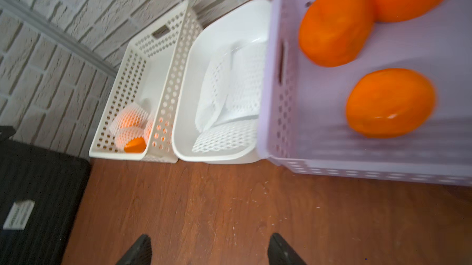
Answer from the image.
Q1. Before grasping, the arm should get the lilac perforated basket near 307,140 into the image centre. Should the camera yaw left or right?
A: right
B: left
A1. A: right

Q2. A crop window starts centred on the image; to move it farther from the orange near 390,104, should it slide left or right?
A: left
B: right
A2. A: left

